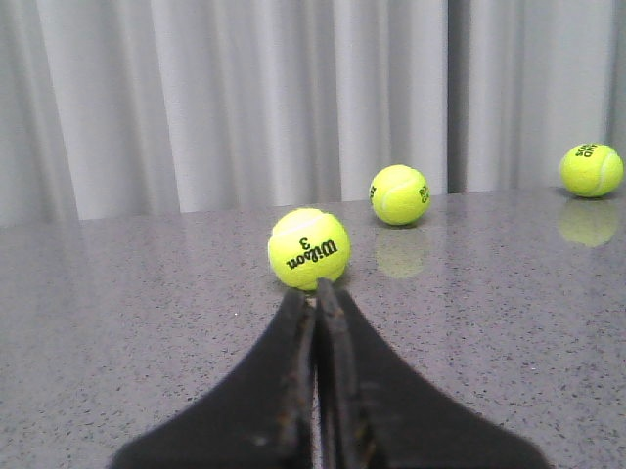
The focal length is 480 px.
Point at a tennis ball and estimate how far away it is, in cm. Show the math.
Location: (309, 241)
Edge pixels: (271, 266), (345, 229)
Apparent size = sqrt((345 - 271)^2 + (266 - 229)^2) = 83 px
Actual size: about 6.7 cm
Distance = focal length * actual size / apparent size = 480 * 6.7 / 83 = 38.7 cm
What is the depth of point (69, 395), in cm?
29.0
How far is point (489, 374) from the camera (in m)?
0.278
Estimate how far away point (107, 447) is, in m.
0.245
